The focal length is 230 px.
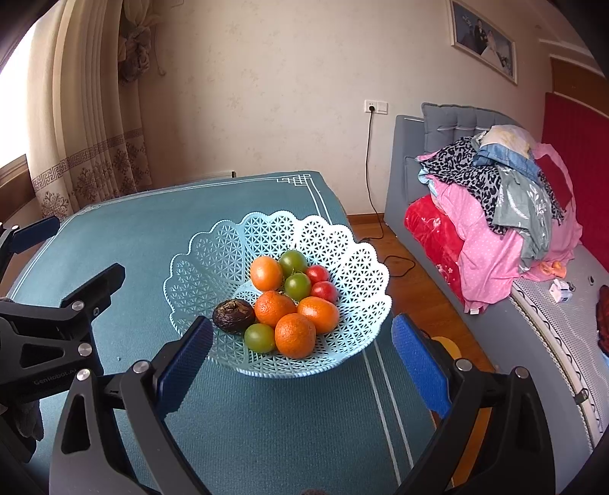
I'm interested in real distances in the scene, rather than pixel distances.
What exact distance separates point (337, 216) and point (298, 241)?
5.05 inches

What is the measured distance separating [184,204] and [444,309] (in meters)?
1.30

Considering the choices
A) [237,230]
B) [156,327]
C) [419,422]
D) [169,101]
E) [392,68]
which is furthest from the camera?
[392,68]

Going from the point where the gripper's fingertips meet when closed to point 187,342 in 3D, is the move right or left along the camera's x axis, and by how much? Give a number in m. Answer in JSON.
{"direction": "left", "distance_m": 0.048}

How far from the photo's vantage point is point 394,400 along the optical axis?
166mm

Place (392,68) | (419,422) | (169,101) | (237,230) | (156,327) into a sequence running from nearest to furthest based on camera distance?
(419,422), (156,327), (237,230), (169,101), (392,68)

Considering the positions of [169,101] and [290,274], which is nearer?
[290,274]

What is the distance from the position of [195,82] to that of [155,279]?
138.1 cm

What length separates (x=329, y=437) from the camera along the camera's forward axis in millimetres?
143

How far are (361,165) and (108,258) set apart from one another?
1.59m

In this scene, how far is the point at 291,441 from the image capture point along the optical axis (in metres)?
0.14

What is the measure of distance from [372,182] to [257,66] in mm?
1159

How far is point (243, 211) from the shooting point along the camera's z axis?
42.8 cm

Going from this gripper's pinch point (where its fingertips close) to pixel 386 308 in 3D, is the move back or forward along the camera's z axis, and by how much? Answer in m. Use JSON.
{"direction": "forward", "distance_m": 0.056}

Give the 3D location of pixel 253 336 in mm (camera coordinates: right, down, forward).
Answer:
(-41, 72, 187)

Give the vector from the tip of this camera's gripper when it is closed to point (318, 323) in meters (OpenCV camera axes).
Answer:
(0.013, 0.028, 0.073)

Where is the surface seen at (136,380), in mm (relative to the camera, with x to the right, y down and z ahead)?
(-55, 43, 54)

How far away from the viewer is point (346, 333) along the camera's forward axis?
8.03 inches

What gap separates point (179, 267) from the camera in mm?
213

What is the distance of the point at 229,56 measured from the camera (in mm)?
987

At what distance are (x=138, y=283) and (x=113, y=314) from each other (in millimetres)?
62

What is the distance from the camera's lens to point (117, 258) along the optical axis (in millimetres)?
316

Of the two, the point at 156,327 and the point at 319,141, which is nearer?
the point at 156,327

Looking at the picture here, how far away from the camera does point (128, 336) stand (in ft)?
0.67

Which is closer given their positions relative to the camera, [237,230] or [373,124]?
[237,230]

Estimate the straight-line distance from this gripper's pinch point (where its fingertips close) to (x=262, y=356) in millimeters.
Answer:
89

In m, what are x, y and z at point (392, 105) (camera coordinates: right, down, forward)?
(0.626, -1.020, 1.316)
